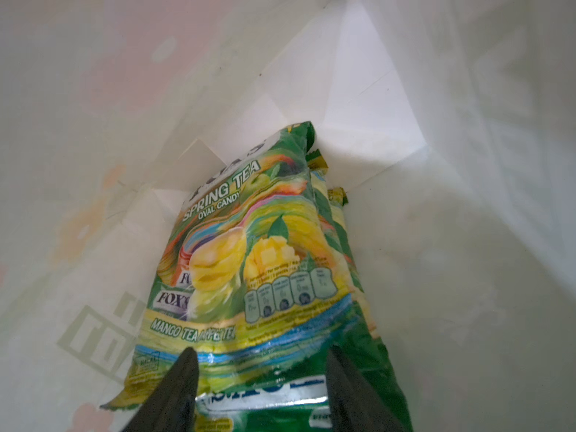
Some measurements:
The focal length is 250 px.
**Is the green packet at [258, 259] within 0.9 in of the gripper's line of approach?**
yes

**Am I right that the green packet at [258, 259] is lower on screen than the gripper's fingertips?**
No.

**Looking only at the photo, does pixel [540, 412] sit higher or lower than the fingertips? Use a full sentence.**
In the photo, pixel [540, 412] appears lower than the fingertips.

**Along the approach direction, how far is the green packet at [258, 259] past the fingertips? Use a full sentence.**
The along-axis distance from the fingertips to the green packet at [258, 259] works out to 4.6 cm.

